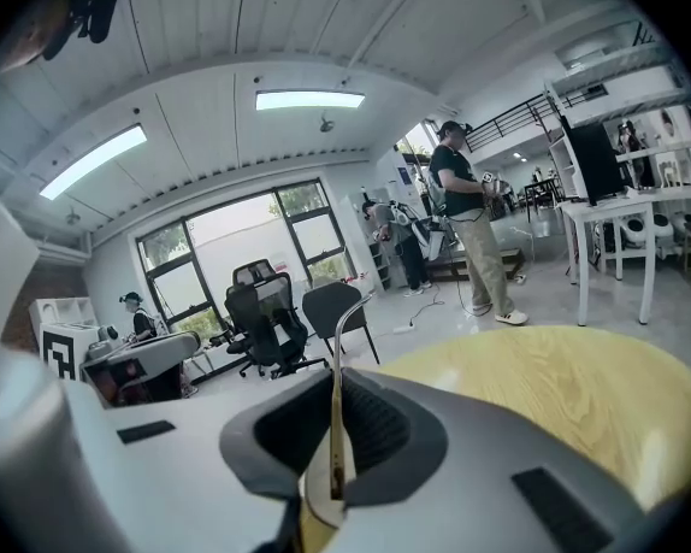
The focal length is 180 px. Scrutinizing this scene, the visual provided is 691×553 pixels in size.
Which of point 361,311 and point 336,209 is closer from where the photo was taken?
point 361,311

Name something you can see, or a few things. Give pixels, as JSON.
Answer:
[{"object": "glasses", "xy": [336, 336]}]

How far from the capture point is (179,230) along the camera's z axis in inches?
88.47

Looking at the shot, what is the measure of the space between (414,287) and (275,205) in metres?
2.705

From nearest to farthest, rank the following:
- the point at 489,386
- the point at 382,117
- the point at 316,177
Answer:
1. the point at 489,386
2. the point at 382,117
3. the point at 316,177

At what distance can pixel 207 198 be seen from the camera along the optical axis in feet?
7.346

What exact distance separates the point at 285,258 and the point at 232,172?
1608 mm

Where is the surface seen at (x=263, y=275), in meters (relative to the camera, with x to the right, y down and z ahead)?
(-0.609, -0.011, 1.268)

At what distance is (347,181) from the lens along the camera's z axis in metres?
3.288

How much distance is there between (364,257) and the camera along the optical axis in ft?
10.066

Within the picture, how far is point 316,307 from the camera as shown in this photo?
1229 millimetres

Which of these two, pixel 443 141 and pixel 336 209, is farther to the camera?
pixel 336 209

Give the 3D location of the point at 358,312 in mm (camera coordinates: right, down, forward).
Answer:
(90, 256, 1270)

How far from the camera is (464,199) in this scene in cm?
116.2

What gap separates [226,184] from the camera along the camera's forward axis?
231.1cm

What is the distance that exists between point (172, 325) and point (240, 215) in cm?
216.8

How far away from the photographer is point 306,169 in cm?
295.5

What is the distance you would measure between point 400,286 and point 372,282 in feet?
1.562
